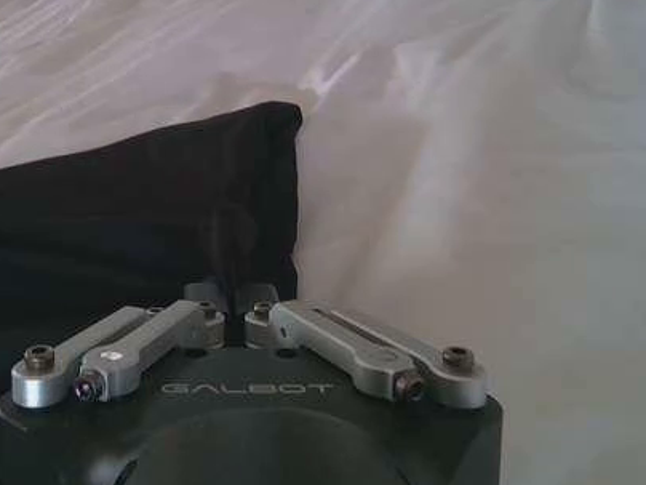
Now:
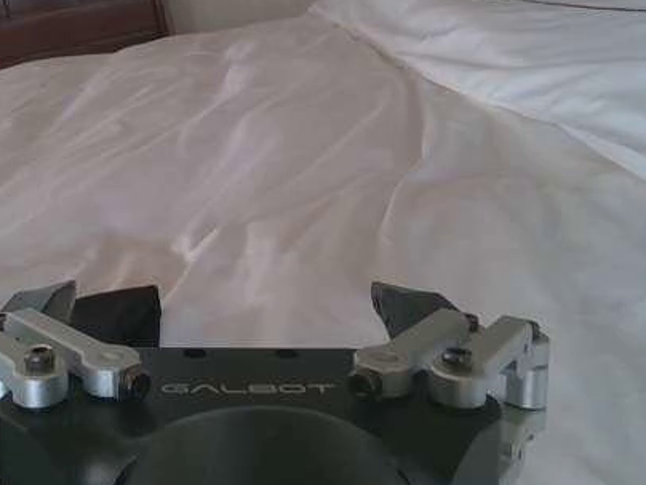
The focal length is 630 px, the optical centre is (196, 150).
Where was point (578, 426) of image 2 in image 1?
out of view
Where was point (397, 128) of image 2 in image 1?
out of view
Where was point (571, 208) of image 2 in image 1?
out of view
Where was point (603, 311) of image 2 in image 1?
out of view
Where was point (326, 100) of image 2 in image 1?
out of view
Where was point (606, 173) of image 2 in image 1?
out of view
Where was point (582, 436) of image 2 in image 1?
out of view
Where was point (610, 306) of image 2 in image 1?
out of view
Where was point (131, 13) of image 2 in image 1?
out of view
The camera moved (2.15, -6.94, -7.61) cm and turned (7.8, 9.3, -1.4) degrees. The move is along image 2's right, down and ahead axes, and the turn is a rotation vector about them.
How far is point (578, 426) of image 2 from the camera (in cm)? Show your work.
Same point in image 1: out of view, so can't triangulate
Estimated depth ≈ 28.2 cm
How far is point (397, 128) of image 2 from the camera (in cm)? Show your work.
Same point in image 1: out of view, so can't triangulate
Estimated depth ≈ 65.8 cm
